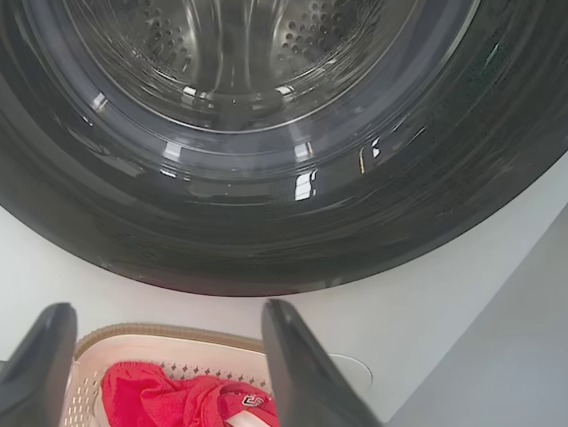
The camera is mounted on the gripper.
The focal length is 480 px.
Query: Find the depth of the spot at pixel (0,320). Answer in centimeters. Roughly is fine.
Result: 48 cm
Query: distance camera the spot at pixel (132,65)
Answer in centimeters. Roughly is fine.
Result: 39 cm
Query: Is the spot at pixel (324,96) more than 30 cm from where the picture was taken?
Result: yes
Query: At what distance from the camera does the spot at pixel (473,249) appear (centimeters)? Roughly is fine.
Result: 47 cm
